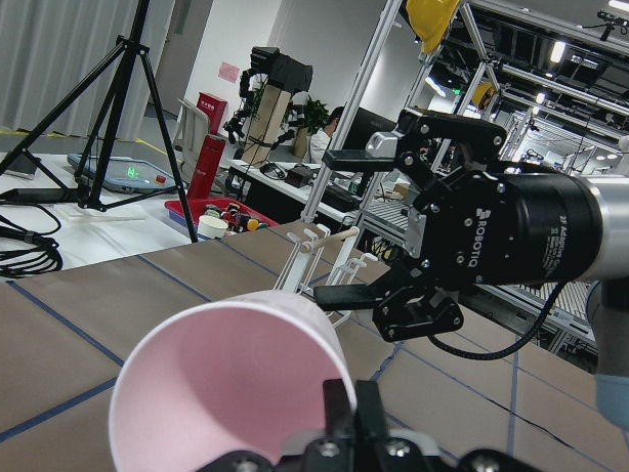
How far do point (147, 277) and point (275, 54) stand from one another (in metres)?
1.59

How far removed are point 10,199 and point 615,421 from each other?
1154 mm

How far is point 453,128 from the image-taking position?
10.50 inches

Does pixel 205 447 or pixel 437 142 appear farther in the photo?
pixel 437 142

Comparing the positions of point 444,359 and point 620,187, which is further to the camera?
point 444,359

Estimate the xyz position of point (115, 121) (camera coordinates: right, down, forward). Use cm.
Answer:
(-44.0, -25.4, 105.8)

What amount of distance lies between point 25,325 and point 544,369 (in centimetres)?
109.3

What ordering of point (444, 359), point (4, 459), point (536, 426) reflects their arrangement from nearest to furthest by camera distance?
point (4, 459) < point (536, 426) < point (444, 359)

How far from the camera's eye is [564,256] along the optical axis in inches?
11.11

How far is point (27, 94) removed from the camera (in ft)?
12.11

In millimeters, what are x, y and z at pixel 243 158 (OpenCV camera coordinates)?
(-350, -383, 2347)

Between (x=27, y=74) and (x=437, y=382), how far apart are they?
154.99 inches

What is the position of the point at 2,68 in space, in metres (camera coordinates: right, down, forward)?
(-2.251, -1.213, 3.450)

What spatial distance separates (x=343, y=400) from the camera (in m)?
0.14

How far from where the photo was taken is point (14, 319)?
0.60 metres

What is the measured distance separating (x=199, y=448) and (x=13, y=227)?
3.041 feet

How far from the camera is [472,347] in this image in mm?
1098

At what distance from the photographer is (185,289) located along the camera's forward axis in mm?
843

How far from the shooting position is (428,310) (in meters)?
0.31

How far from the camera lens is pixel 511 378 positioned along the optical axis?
1.02 metres

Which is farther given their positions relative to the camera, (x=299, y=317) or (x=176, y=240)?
(x=176, y=240)

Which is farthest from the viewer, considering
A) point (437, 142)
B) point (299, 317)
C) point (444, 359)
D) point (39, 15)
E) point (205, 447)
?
point (39, 15)

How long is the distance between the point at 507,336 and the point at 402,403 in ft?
2.04
